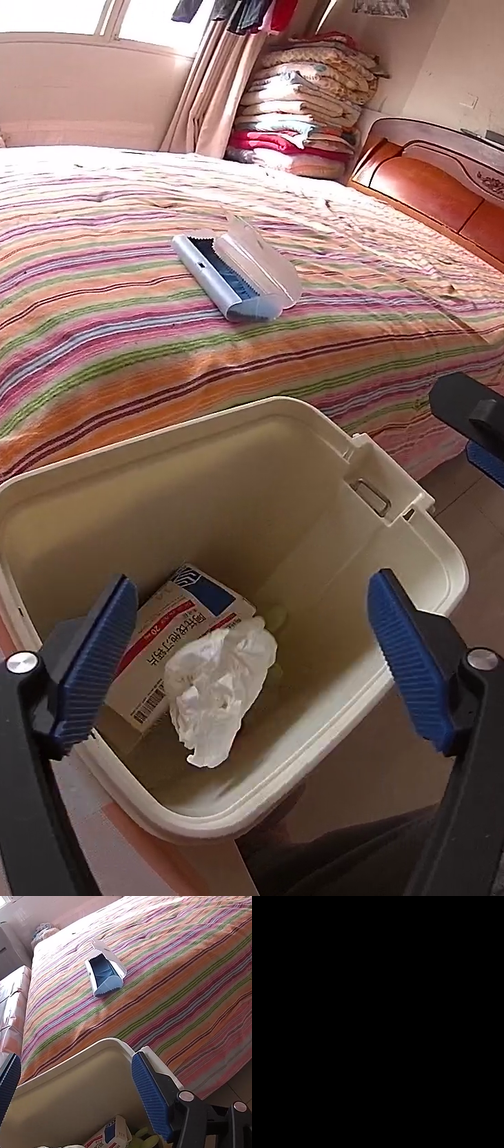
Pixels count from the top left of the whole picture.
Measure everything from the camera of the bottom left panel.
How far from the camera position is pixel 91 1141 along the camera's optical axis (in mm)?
271

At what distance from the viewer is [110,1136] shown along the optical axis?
0.854 feet

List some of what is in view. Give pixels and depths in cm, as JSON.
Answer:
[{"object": "green toy", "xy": [139, 1147], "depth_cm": 27.0}]

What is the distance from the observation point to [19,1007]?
540 mm

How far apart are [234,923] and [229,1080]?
0.46m

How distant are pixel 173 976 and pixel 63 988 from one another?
9.63 inches

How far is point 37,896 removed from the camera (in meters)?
2.04

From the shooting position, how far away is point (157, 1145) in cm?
26.6

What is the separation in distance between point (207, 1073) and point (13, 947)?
6.960 feet

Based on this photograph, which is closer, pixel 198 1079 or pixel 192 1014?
pixel 192 1014

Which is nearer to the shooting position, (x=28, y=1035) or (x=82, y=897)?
(x=28, y=1035)

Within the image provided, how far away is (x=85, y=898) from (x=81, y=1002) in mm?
2555

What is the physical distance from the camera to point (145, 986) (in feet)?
1.02

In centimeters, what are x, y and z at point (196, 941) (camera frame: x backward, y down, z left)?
(-34.7, -14.6, -14.2)

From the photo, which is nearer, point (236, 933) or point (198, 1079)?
point (236, 933)

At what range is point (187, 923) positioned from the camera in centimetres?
42.8

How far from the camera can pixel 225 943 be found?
1.075ft

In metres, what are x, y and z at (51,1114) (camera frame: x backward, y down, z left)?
(-0.249, 0.133, 0.097)
